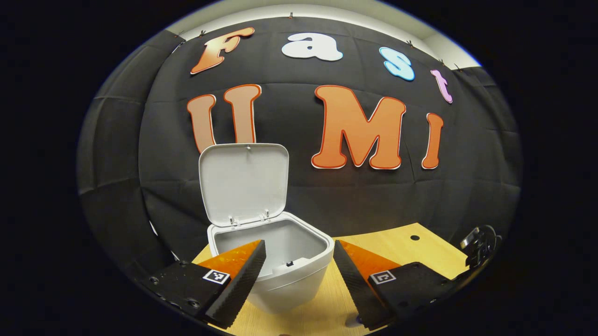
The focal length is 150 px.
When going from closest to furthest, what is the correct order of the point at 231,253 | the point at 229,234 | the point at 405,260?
the point at 231,253
the point at 229,234
the point at 405,260

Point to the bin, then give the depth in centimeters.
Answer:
(290, 266), 18.7 centimeters

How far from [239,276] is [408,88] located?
77.8cm

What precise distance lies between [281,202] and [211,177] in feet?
0.65

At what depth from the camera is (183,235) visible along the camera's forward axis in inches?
20.65

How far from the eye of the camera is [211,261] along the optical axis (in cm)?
8.2

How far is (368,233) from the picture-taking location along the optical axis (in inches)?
24.20

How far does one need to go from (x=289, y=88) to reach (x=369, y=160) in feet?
1.27

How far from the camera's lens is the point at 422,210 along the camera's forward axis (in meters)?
0.58

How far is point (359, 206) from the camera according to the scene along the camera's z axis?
1.810ft

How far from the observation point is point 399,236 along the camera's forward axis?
0.55 metres

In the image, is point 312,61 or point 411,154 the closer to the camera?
point 312,61

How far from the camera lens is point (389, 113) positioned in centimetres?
43.6

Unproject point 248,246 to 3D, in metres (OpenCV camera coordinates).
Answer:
(-0.050, 0.083, 0.122)

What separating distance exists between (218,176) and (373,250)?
652mm

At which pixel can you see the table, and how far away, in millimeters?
[392, 248], 484 millimeters

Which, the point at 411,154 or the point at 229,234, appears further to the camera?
the point at 411,154

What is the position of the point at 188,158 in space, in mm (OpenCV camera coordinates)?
(-434, -55, 469)

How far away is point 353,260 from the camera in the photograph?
0.305ft
